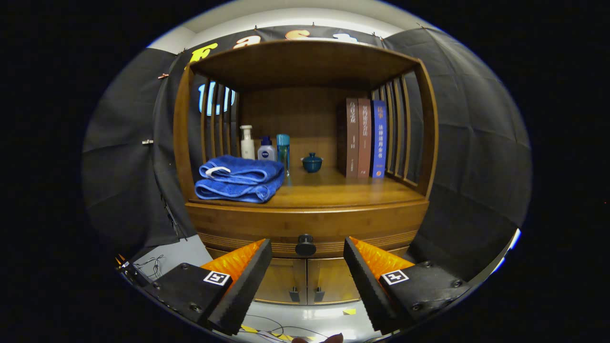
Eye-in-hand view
The distance from the camera to the round dark drawer knob at pixel <305, 244> is 240mm.
From the lens, the surface at <239, 82> is about 388mm away.
The picture puts the surface at <270, 206> at a depth of 269mm.
Looking through the camera, the surface at <200, 204> is about 267mm away.
Between the surface at <204, 182> and the surface at <315, 142>, the one that comes first in depth is the surface at <204, 182>.
